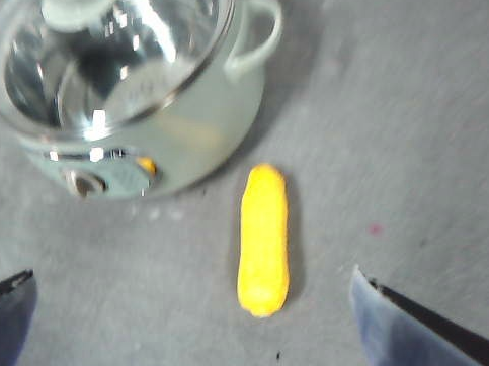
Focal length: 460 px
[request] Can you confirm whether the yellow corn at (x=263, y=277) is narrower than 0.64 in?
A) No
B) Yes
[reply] A
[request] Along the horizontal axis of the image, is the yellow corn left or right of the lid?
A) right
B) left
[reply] A
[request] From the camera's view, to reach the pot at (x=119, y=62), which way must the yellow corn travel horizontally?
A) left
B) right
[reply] A
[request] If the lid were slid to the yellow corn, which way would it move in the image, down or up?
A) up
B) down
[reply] B
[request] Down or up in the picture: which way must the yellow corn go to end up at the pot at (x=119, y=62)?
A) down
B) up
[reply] B
